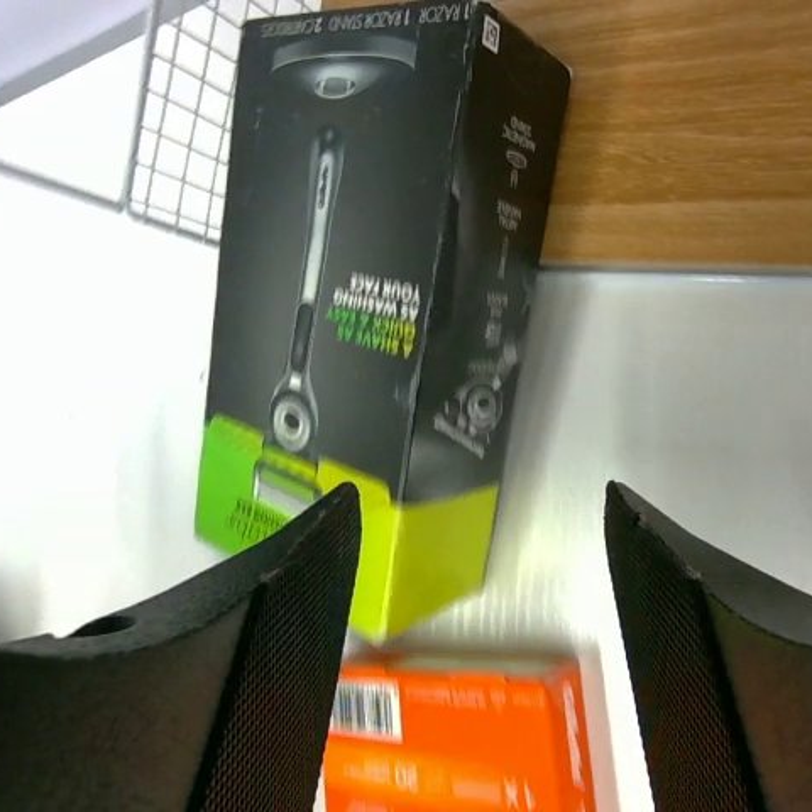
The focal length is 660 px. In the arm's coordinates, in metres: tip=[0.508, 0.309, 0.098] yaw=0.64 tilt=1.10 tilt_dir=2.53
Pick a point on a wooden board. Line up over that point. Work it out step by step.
Wooden board: pixel (748, 131)
Going straight down, the gripper lands at: (608, 499)
Offset right in the picture: about 0.053 m
Offset up in the picture: about 0.104 m
Picture right, in the arm's axes = (cos(yaw), sin(yaw)) = (cos(0.64), sin(0.64)) = (0.802, 0.597)
Picture up, in the arm's axes = (-sin(yaw), cos(yaw)) = (-0.597, 0.802)
Move = offset right * picture right + offset up * picture up = 0.053 * (0.802, 0.597) + 0.104 * (-0.597, 0.802) = (-0.020, 0.115) m
Target = tip + move = (0.508, 0.309) + (-0.020, 0.115) = (0.488, 0.424) m
Length of the move = sqrt((-0.020)^2 + 0.115^2) = 0.117 m
Already lined up (within 0.02 m)? 0.117 >= 0.02, so no
